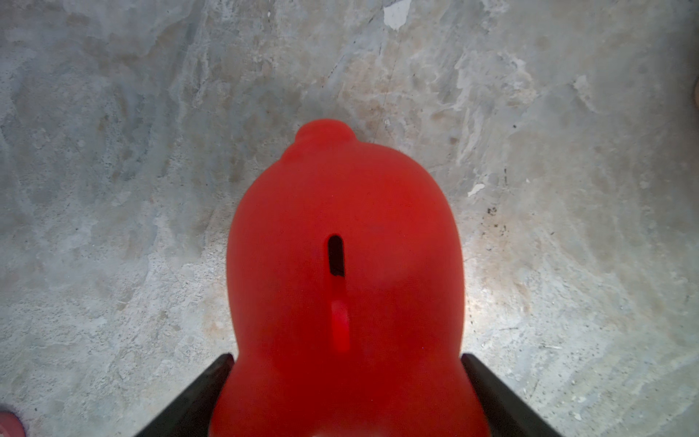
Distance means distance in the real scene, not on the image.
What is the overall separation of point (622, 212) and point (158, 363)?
34.2 cm

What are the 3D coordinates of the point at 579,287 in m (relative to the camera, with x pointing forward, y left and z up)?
(0.162, -0.155, -0.040)

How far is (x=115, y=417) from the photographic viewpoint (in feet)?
0.661

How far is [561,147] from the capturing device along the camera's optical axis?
15.2 cm

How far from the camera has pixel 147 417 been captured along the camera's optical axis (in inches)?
7.83

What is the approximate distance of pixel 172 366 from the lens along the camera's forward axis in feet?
0.627

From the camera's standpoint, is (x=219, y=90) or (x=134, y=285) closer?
(x=219, y=90)

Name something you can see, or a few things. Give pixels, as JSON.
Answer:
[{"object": "red piggy bank", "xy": [378, 227]}]

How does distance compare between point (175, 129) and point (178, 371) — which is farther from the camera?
point (178, 371)

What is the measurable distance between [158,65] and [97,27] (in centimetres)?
4.8

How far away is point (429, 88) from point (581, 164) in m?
0.105

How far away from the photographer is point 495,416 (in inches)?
2.79

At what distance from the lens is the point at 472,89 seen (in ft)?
0.497

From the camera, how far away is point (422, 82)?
153 mm

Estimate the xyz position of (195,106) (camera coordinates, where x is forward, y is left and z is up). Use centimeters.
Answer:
(16.5, 10.1, 7.4)

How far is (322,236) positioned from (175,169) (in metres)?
0.155

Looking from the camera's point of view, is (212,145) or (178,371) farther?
(178,371)

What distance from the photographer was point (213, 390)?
7.6cm
